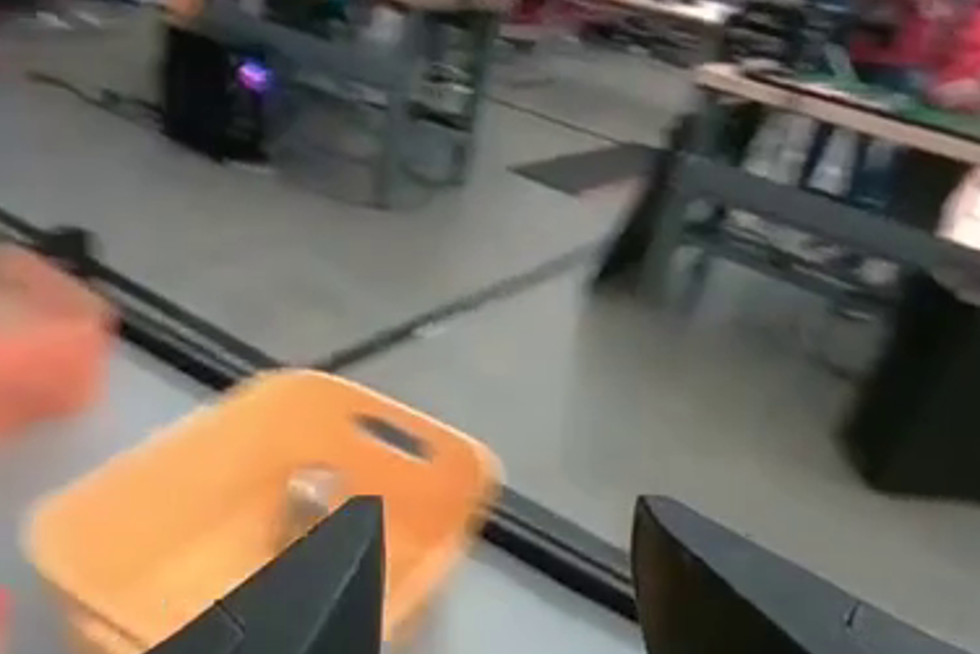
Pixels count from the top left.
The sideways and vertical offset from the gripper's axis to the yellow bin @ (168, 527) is 15.6 cm left and 15.9 cm down.
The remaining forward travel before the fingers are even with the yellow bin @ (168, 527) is 28.5 cm.
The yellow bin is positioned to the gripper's left.
